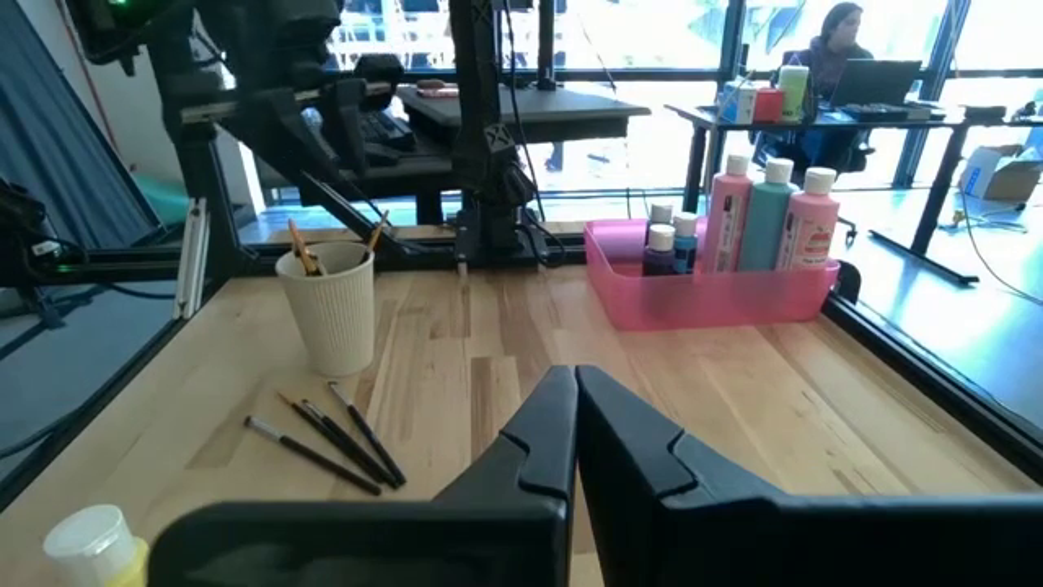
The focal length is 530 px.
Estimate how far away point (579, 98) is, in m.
1.224
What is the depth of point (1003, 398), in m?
1.768
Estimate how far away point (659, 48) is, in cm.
338.4
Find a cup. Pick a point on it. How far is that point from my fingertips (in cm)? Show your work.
Where the fingertips would meet: at (583, 384), depth ≈ 10.9 cm
Cup: at (331, 302), depth ≈ 45.0 cm
Ahead = object depth - fingertip depth = 45.0 - 10.9 = 34.1 cm
Right of the fingertips ≈ -18.1 cm
Down from the fingertips ≈ -1.1 cm
Total distance = sqrt(ahead^2 + right^2 + down^2) = sqrt(34.1^2 + (-18.1)^2 + (-1.1)^2) = 38.6 cm
